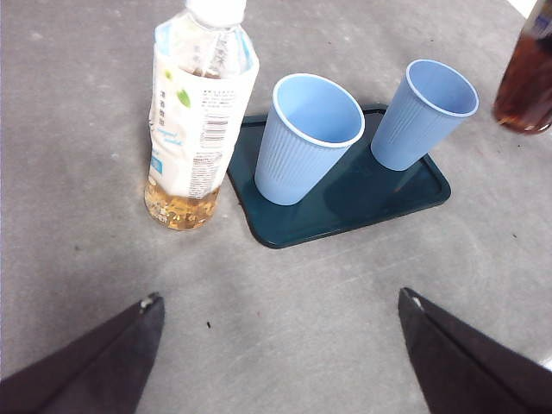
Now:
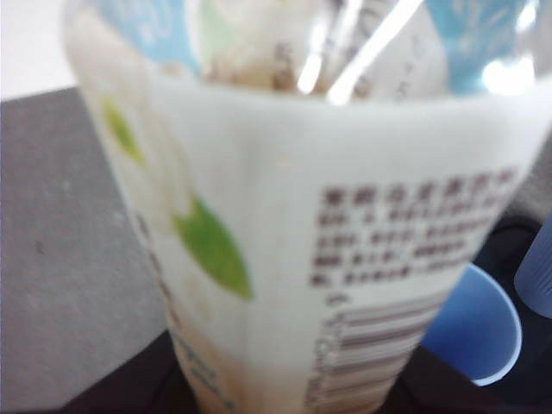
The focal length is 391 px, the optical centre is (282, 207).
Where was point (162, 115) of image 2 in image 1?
out of view
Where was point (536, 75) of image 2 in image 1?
out of view
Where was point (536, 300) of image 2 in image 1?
[382, 148]
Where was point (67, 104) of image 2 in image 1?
out of view
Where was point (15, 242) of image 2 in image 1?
out of view
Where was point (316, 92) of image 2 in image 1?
out of view
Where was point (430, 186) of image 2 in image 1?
out of view
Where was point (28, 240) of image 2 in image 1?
out of view
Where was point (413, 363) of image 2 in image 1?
on the gripper
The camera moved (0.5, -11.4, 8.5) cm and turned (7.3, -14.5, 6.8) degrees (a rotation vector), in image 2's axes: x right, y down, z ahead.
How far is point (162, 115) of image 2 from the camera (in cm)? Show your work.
In image 1: out of view, so can't triangulate
Estimated depth ~ 4.9 cm
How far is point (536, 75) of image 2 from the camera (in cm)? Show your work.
In image 1: out of view, so can't triangulate
Estimated depth ~ 11.5 cm
